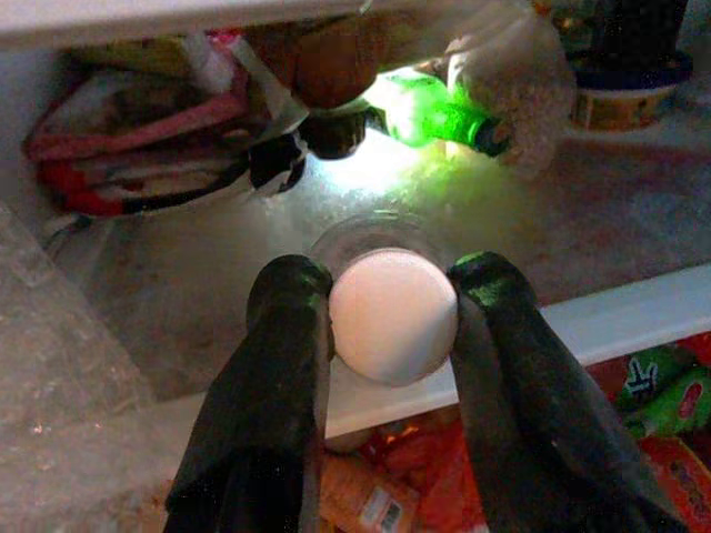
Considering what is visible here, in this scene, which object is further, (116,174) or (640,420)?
(116,174)

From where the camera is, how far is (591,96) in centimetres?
39.9

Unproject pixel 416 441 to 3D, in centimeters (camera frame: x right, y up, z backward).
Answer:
(4.4, -13.5, -34.1)

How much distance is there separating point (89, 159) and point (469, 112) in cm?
30.4

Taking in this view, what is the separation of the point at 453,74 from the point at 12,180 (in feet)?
1.158

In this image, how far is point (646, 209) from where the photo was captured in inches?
12.31

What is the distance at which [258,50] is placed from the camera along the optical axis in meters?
0.369

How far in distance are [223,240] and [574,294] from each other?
0.236m

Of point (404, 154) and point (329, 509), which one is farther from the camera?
point (404, 154)

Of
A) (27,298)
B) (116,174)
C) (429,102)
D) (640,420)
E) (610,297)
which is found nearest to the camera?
(27,298)

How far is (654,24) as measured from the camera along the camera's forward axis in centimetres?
38.4

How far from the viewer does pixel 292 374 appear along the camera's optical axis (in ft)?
0.211

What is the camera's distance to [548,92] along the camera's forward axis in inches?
14.17

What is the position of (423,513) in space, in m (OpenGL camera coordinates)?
(0.048, -0.181, -0.323)

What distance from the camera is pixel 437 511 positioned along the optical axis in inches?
12.64

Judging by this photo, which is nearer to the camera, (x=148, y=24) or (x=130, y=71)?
(x=148, y=24)

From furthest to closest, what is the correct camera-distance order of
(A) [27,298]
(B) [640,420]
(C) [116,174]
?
(C) [116,174] → (B) [640,420] → (A) [27,298]

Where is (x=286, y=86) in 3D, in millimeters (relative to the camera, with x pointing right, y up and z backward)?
(-57, 141, -351)

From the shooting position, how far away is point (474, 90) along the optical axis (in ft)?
1.226

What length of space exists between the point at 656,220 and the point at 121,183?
0.388 metres

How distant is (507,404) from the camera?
0.065 meters

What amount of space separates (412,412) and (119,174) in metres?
0.289

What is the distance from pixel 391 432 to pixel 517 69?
1.013ft
